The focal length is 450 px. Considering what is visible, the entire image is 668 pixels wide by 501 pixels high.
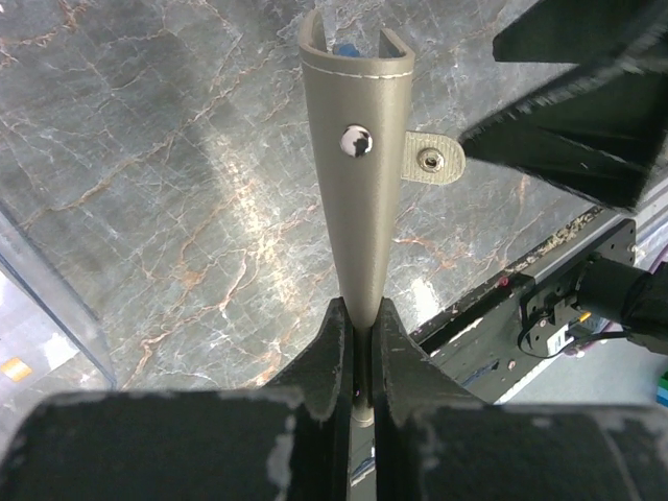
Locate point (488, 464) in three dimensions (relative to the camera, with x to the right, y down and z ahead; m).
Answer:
(0.010, 0.014, 0.029)

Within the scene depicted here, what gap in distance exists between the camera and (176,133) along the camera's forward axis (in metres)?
0.251

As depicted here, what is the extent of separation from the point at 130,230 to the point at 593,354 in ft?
1.834

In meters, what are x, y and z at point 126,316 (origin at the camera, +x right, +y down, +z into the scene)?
(-0.117, 0.038, 0.266)

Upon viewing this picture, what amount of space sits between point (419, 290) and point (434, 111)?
144mm

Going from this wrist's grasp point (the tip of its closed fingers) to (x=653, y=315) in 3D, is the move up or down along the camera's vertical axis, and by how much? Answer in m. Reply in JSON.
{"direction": "down", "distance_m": 0.040}

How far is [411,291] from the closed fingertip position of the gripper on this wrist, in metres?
0.228

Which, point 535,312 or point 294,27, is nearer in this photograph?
point 294,27

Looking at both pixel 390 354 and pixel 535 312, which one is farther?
pixel 535 312

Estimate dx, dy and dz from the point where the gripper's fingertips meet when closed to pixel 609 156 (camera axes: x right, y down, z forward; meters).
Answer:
(0.097, -0.056, 0.019)

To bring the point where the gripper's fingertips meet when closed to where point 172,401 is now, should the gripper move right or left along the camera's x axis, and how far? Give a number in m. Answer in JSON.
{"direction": "left", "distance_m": 0.022}

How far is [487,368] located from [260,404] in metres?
0.455

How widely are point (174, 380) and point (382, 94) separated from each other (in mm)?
256

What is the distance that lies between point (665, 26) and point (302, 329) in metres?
0.265

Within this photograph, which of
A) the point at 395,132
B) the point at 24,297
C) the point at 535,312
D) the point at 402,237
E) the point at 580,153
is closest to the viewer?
the point at 395,132

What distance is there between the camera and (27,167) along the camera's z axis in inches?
8.86

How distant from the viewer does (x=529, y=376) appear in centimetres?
49.0

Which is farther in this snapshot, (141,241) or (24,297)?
(141,241)

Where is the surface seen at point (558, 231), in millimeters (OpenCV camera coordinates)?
(234, -20, 451)

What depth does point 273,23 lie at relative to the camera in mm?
260

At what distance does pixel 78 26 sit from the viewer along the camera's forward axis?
8.61 inches

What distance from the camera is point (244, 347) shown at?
1.011 feet

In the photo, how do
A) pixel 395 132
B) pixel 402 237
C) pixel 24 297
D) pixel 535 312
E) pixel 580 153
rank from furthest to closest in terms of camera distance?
pixel 535 312 > pixel 402 237 > pixel 24 297 > pixel 580 153 > pixel 395 132

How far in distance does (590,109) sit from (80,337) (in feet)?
0.869

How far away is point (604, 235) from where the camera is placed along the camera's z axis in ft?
1.595

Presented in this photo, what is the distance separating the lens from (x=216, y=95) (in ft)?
0.840

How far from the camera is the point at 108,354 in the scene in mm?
266
